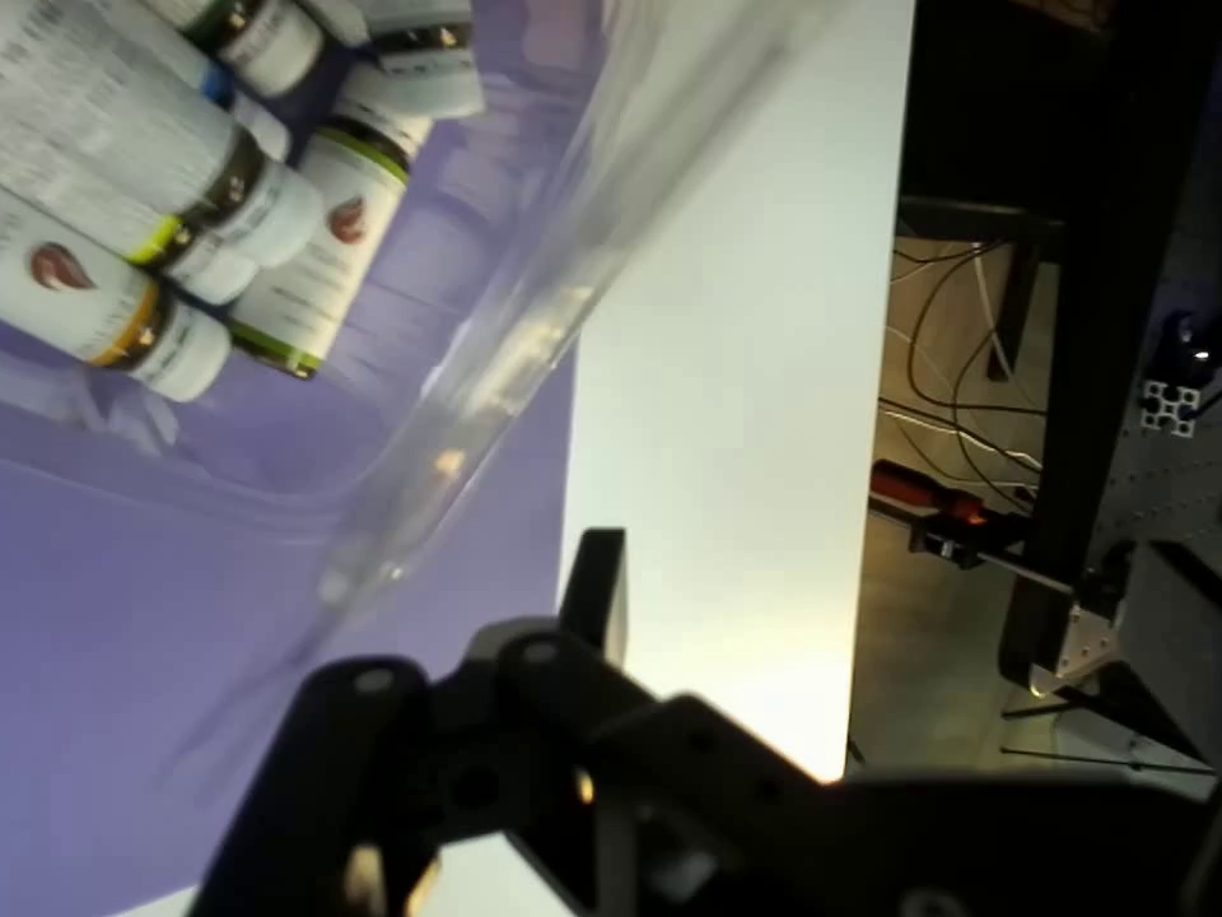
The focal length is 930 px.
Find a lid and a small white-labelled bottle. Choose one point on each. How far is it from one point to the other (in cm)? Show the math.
Lid: at (185, 361), depth ≈ 22.3 cm
Small white-labelled bottle: at (37, 52), depth ≈ 17.0 cm
Difference across the image ≈ 5.0 cm
Depth difference = 22.3 - 17.0 = 5.3 cm
Straight-line distance = √(difference across the image² + depth difference²) = √(5.0² + 5.3²) = 7.3 cm
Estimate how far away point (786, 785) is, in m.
0.086
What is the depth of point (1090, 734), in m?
2.868
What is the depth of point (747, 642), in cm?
43.6
